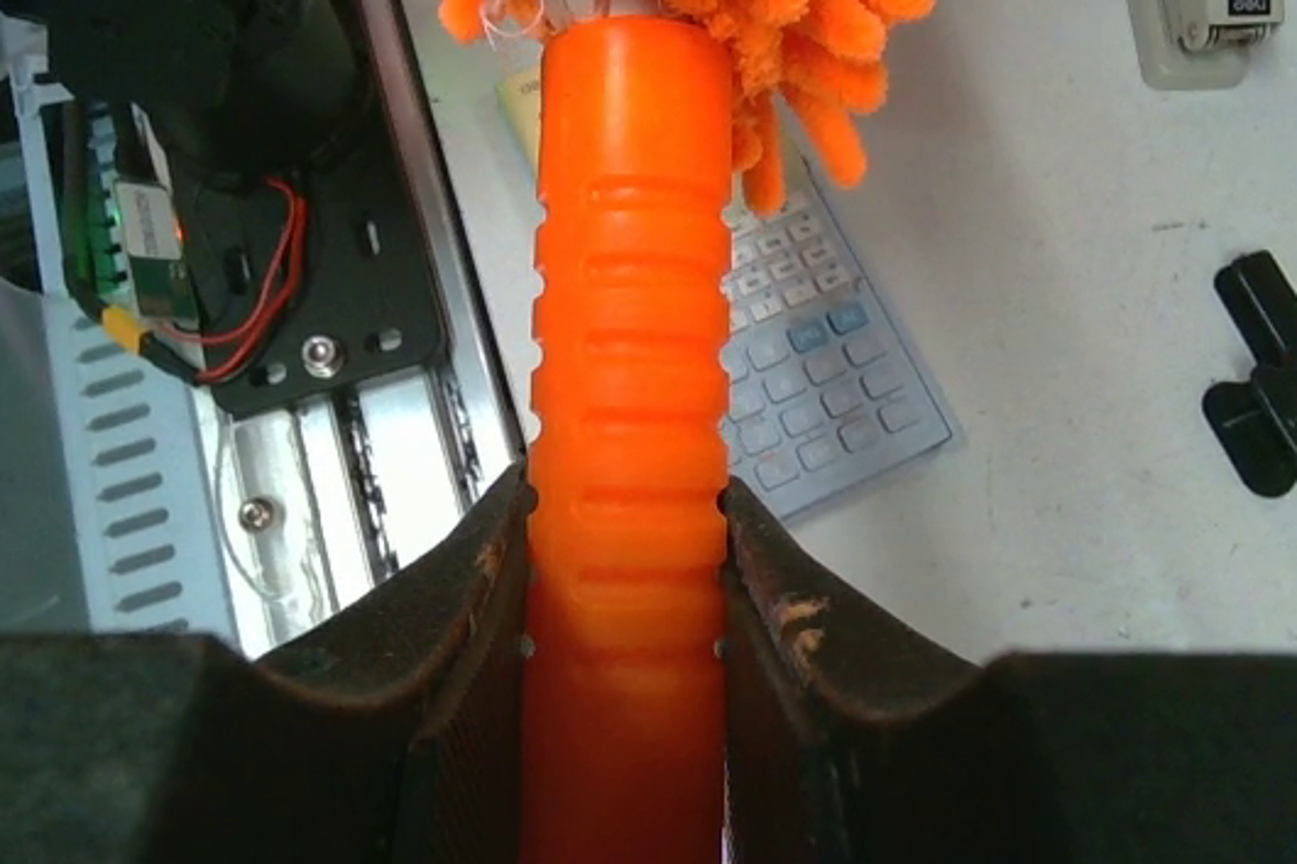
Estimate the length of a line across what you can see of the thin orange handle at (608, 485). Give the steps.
Physical size ≈ 2.3 cm
Endpoints: (533, 484), (722, 487)
Size in pixels = √((722 − 533)² + (487 − 484)²) = 189 px
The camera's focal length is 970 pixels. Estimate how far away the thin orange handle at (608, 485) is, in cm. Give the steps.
Distance = focal length × physical size ÷ size in pixels = 970 × 2.3 ÷ 189 = 11.8 cm
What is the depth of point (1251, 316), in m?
0.292
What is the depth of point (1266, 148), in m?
0.313
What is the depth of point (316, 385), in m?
0.284
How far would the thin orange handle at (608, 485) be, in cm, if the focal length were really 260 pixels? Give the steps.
Distance = focal length × physical size ÷ size in pixels = 260 × 2.3 ÷ 189 = 3.2 cm
